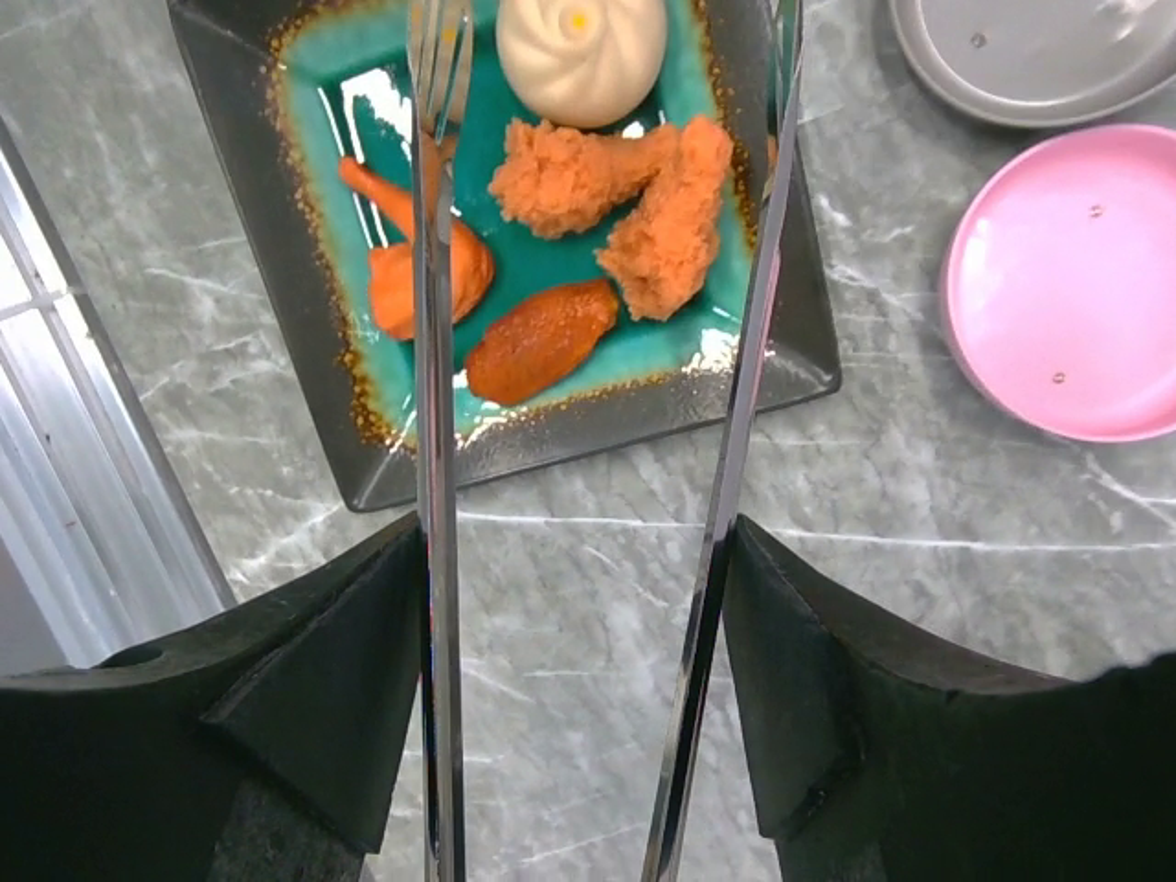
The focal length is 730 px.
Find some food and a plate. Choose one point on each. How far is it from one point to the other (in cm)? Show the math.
Food: pixel (544, 339), depth ~ 27.8 cm
Plate: pixel (1059, 271), depth ~ 27.6 cm
Gap across the image ~ 20.0 cm
Depth gap = 27.8 - 27.6 = 0.2 cm
Total distance = sqrt(gap across the image**2 + depth gap**2) = sqrt(20.0**2 + 0.2**2) = 20.0 cm
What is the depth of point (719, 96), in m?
0.261
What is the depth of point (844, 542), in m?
0.313
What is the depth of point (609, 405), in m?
0.289
